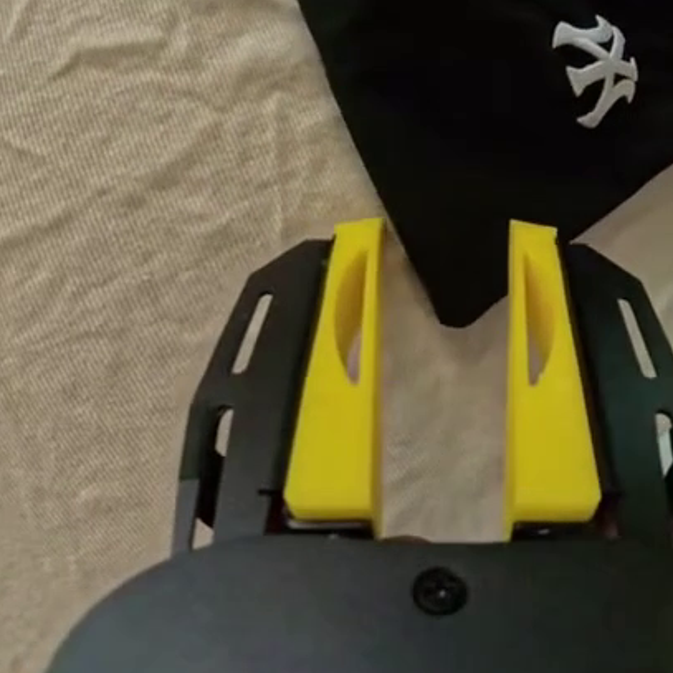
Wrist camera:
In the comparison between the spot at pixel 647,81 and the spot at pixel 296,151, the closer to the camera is the spot at pixel 296,151.
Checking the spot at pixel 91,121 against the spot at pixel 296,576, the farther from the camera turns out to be the spot at pixel 91,121.
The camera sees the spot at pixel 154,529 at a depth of 18 centimeters.
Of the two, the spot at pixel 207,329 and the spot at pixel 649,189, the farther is the spot at pixel 649,189.
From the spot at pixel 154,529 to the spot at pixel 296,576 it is 15 centimeters.
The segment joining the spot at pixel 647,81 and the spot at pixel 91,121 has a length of 29 centimeters.
